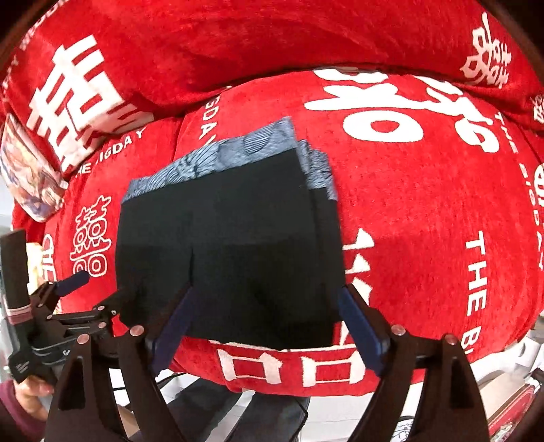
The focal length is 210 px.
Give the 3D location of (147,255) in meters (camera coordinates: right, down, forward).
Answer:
(-0.145, 0.030, 0.223)

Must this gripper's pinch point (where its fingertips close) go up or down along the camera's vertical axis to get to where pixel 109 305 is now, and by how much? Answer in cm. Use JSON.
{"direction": "down", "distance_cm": 3.0}

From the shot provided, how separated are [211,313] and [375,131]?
0.30m

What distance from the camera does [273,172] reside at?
0.629ft

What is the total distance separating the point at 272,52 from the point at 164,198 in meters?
0.29

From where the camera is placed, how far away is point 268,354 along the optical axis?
0.741 feet

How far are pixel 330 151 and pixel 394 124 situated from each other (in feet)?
0.37

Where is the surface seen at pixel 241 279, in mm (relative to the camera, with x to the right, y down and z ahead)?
(-24, 44, 186)

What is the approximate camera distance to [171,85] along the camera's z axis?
11.98 inches

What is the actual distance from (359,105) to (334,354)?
341mm

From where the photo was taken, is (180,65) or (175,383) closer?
(180,65)

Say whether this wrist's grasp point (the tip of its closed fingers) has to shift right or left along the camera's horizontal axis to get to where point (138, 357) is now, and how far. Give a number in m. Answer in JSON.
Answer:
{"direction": "left", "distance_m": 0.049}

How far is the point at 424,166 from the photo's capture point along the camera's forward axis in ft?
0.67

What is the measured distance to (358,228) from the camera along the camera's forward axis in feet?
0.71

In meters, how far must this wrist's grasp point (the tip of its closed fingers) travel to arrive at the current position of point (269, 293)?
0.05

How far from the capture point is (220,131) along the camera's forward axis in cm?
32.8

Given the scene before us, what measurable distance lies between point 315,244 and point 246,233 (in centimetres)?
6.2

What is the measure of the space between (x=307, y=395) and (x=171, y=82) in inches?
22.93

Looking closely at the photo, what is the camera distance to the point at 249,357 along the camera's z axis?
0.765 feet

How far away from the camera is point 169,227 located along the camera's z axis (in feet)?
0.71

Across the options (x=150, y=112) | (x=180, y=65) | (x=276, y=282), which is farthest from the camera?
(x=150, y=112)

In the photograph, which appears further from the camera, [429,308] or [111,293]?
[111,293]

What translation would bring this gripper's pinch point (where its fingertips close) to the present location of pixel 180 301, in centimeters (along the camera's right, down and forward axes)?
(-4.5, -0.1, -3.3)

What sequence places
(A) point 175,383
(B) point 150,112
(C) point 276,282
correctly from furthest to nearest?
1. (A) point 175,383
2. (B) point 150,112
3. (C) point 276,282

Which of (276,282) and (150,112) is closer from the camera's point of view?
(276,282)

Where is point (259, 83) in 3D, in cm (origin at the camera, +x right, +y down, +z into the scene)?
(-1.5, -27.8, 32.3)

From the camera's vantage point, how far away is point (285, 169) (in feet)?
0.62
